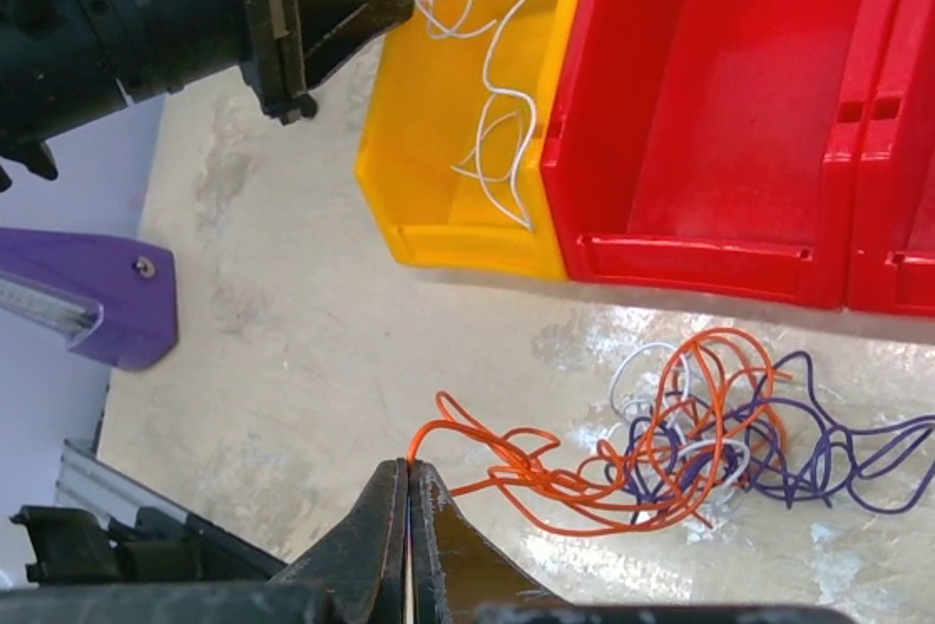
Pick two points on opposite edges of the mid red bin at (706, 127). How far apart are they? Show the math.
Real size: about 12.0 cm
Edge pixels: (553, 112), (860, 147)
Size in the image = sqrt((860 - 553)^2 + (147 - 112)^2) = 309 px
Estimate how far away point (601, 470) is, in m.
0.338
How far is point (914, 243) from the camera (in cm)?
26.0
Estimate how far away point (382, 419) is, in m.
0.440
